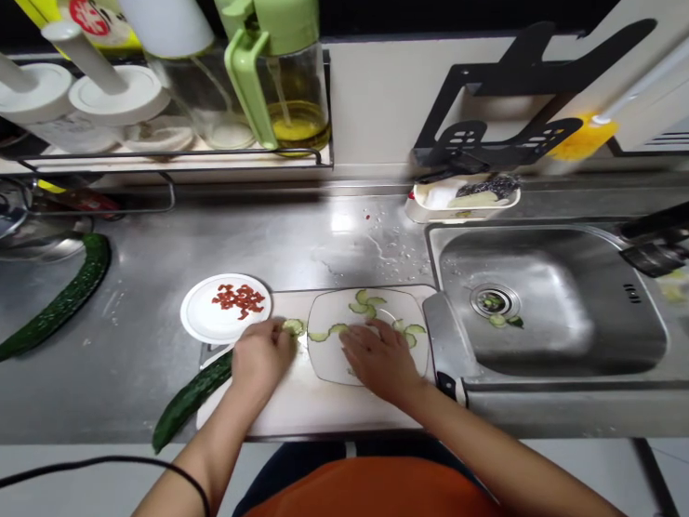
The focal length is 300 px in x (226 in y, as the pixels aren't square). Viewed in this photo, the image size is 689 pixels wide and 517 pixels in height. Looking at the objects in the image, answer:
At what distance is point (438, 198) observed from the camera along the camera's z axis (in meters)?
0.533

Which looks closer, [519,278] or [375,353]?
[375,353]

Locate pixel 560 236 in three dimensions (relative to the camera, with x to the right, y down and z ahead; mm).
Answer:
(452, -64, 649)

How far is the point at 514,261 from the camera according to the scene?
75.3 centimetres

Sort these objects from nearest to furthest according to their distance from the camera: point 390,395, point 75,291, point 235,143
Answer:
point 235,143 < point 390,395 < point 75,291

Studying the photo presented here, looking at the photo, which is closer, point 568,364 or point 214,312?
point 214,312

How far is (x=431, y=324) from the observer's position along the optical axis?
0.498 m

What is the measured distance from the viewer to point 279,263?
1.790 feet

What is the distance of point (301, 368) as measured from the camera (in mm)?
468

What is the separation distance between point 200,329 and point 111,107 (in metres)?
0.415

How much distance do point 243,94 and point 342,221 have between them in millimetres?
395

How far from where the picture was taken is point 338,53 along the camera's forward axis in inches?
10.85

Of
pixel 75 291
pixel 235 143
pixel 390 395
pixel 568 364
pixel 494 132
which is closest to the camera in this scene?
pixel 235 143

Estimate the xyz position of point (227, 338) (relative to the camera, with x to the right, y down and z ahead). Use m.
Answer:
(-0.191, 0.170, 0.483)

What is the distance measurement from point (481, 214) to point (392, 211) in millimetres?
158

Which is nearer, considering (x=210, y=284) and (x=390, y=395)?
(x=390, y=395)

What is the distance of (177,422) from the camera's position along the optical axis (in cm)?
42.2

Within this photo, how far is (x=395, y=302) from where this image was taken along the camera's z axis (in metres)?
0.500

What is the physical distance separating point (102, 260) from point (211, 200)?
0.805 feet

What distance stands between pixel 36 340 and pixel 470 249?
0.886 meters

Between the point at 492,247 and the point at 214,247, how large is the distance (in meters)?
0.640

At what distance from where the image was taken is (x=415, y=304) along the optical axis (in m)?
0.500

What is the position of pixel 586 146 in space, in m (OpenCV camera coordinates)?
(0.328, -0.204, 0.407)
